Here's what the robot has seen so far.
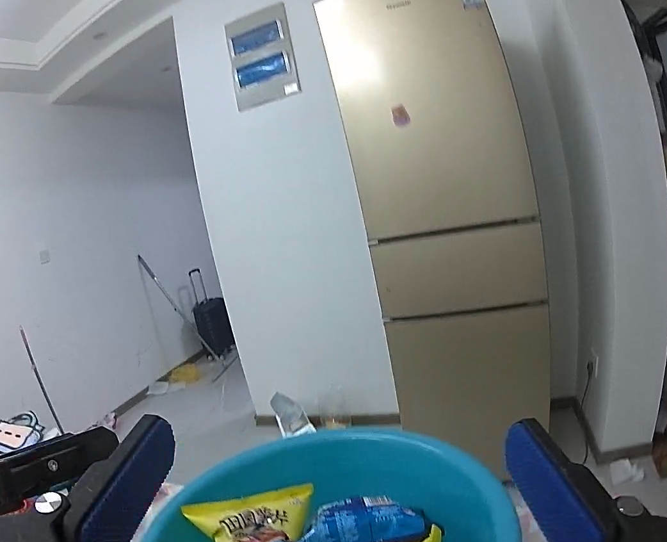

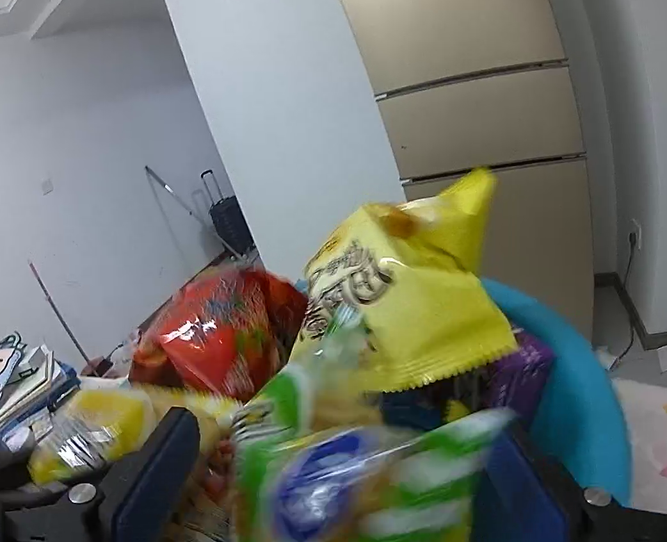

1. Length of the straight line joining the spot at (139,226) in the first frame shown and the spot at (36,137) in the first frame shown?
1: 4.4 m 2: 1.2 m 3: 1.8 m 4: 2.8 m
2: 1.2 m
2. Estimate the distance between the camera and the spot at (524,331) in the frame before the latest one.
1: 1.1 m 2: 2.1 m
1: 1.1 m
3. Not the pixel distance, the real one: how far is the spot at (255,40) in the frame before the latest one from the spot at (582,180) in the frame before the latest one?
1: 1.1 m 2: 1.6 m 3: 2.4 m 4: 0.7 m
2: 1.6 m
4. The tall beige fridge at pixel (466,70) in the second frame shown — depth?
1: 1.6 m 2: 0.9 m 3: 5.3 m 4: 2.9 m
2: 0.9 m
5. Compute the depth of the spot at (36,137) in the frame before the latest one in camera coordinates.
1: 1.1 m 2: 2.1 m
2: 2.1 m
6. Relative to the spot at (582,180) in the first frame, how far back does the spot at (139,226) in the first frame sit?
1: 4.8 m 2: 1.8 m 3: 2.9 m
2: 1.8 m
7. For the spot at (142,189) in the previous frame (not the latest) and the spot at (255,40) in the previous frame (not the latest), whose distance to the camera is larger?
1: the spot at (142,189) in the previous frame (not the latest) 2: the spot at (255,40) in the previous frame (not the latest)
1: the spot at (142,189) in the previous frame (not the latest)
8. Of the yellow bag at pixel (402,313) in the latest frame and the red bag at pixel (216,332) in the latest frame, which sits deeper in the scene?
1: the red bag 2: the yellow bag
1: the red bag
